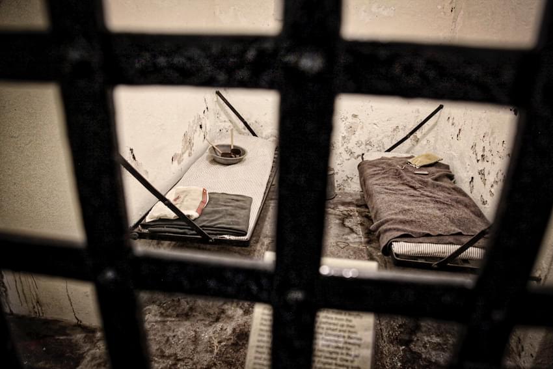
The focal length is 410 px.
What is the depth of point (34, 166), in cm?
197.5
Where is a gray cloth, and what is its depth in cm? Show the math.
Location: (417, 204)
Endpoints: (360, 180), (482, 228)
Apparent size = √((482 - 360)² + (228 - 180)²) = 131 px
Physical size ≈ 99.3 cm
Depth = focal length · physical size / apparent size = 410 · 99.3 / 131 = 310.8 cm
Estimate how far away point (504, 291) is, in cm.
94.3
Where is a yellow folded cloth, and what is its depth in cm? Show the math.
Location: (424, 159)
Endpoints: (408, 162), (440, 157)
Apparent size = √((440 - 408)² + (162 - 157)²) = 32 px
Physical size ≈ 30.6 cm
Depth = focal length · physical size / apparent size = 410 · 30.6 / 32 = 392.1 cm
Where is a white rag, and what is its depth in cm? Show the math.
Location: (181, 202)
Endpoints: (146, 217), (208, 194)
Apparent size = √((208 - 146)² + (217 - 194)²) = 66 px
Physical size ≈ 47.2 cm
Depth = focal length · physical size / apparent size = 410 · 47.2 / 66 = 293.2 cm
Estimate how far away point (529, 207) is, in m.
0.90
